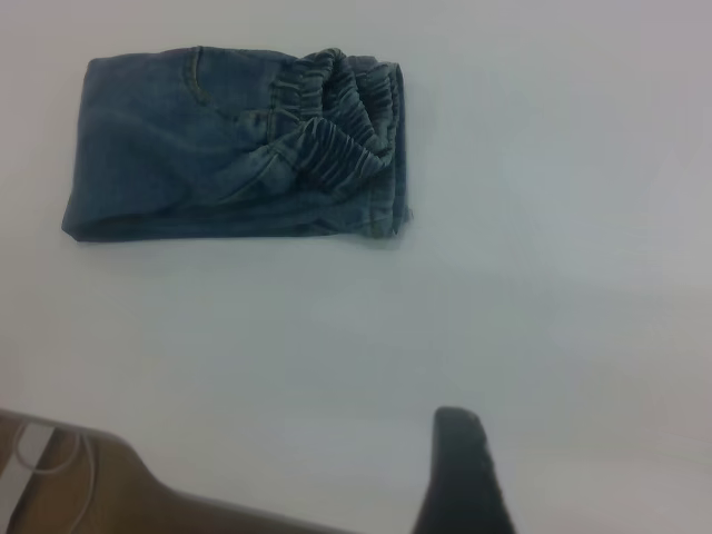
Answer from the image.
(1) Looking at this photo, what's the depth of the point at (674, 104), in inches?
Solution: 20.7 in
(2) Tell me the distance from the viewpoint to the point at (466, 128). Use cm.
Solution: 53.6 cm
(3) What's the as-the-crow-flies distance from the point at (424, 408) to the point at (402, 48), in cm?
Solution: 33.0 cm
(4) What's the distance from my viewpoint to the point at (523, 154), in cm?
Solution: 51.6 cm
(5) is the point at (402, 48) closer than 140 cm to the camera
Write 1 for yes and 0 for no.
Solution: 1
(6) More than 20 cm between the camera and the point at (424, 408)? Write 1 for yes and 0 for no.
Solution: 1
